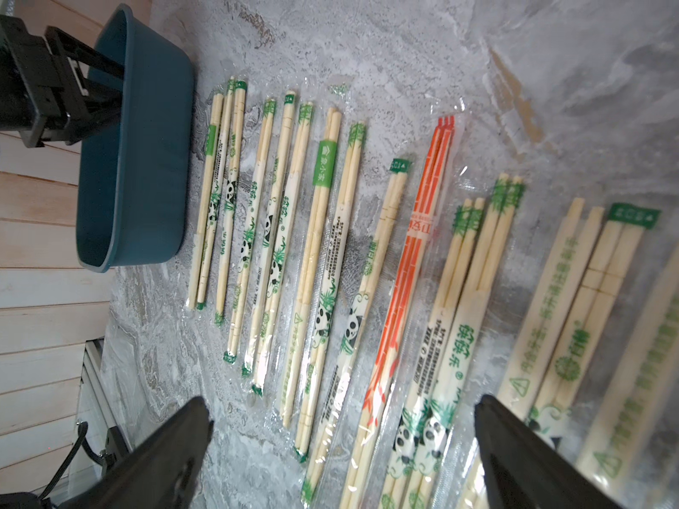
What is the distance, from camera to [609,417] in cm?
9.7

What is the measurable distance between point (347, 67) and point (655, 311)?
186 mm

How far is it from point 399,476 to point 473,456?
0.040 metres

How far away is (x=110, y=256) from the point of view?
0.261 metres

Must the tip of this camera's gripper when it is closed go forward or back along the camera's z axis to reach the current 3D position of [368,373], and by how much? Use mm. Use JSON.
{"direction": "forward", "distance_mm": 68}

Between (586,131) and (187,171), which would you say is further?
(187,171)

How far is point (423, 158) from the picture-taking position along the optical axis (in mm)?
147

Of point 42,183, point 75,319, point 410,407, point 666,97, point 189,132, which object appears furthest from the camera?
point 75,319

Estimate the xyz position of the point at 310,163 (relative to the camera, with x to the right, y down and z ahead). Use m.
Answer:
(-0.020, -0.059, 0.198)

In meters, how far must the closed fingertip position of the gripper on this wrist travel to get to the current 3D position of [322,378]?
0.096

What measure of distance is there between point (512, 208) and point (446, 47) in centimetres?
8.4

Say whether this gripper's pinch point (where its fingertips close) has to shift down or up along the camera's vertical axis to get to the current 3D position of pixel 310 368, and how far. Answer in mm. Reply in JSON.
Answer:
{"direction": "down", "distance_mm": 20}

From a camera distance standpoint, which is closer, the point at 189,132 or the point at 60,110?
the point at 60,110

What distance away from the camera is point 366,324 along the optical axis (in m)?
0.166

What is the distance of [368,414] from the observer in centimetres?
15.6

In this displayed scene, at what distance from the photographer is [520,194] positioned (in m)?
0.119

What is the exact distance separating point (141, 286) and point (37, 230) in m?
0.240

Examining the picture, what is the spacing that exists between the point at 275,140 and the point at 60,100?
177 mm

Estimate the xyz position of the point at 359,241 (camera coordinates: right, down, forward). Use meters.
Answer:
(0.012, -0.007, 0.172)

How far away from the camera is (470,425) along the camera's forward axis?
12.8cm

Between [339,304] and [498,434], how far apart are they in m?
0.109

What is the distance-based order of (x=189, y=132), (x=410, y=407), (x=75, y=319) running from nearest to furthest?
1. (x=410, y=407)
2. (x=189, y=132)
3. (x=75, y=319)

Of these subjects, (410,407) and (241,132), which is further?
(241,132)

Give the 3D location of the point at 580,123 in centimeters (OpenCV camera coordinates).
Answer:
(9.3, -4.7, 10.7)

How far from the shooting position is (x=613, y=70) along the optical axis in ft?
0.335

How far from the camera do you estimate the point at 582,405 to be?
0.104m

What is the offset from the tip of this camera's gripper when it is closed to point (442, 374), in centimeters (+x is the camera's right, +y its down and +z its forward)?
(4.5, 0.3, 3.7)
